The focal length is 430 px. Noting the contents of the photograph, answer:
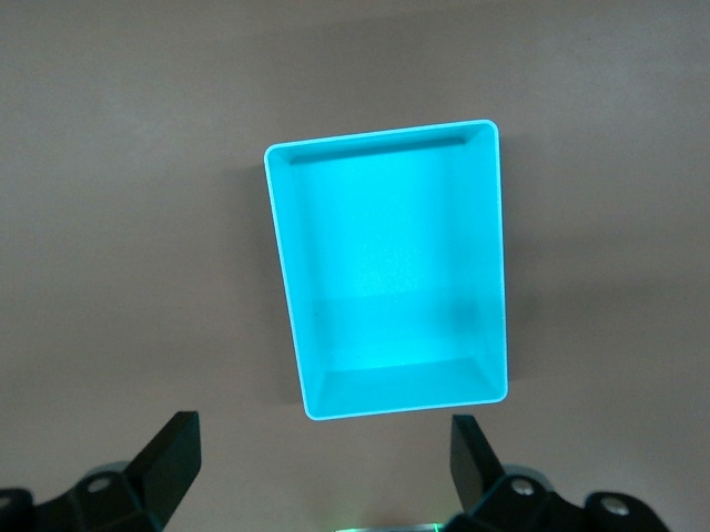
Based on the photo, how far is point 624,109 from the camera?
51.5 centimetres

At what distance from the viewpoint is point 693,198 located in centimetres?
53.7

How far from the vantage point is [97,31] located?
1.651ft

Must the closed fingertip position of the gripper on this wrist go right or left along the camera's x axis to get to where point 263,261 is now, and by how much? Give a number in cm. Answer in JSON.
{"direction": "left", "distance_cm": 11.2}

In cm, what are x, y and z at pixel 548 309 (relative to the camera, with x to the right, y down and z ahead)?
(25.5, 5.6, 57.1)

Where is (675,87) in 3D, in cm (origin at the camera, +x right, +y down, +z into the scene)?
(38.0, -21.7, 50.9)

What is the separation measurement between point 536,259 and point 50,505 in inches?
21.67

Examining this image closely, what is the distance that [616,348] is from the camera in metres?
0.582

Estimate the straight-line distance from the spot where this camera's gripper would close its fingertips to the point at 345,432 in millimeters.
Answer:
486

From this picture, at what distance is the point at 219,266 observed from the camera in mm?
565

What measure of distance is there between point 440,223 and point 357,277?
5.02 inches

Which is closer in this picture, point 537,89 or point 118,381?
point 537,89

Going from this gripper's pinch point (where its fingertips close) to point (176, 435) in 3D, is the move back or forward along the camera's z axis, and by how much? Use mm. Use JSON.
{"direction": "back", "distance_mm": 32}

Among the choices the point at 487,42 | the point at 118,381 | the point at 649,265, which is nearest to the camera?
the point at 487,42

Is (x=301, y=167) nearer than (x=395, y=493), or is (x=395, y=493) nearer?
(x=301, y=167)

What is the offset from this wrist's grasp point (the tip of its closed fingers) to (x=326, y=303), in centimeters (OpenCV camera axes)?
(-3.0, -1.3, 40.7)

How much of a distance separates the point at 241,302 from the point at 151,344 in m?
0.143

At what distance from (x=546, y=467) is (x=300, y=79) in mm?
634

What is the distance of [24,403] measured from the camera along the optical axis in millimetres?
610

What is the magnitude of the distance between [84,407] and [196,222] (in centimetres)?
32.5

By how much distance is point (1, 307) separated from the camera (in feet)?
1.898

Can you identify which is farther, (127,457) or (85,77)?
(127,457)

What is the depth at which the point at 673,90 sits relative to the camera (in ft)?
1.671

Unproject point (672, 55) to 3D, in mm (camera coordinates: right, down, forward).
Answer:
(371, -250, 501)

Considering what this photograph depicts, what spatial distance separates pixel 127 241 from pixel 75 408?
26.5 centimetres

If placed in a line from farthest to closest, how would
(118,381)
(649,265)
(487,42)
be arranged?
1. (118,381)
2. (649,265)
3. (487,42)

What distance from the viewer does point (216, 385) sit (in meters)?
0.602
